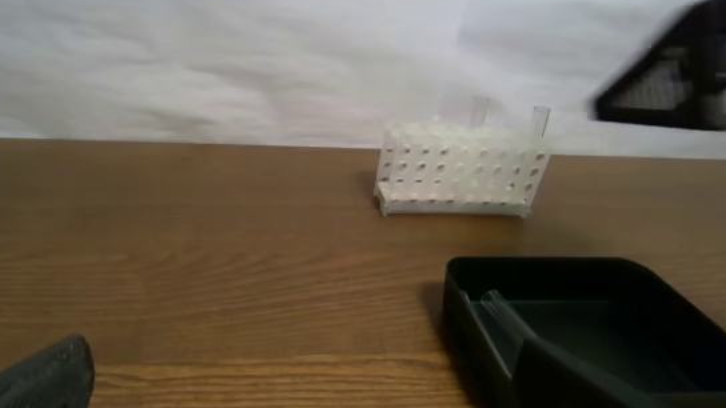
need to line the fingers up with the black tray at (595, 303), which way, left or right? Right
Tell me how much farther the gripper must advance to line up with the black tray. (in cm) 23.8 cm
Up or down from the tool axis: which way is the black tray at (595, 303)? Down
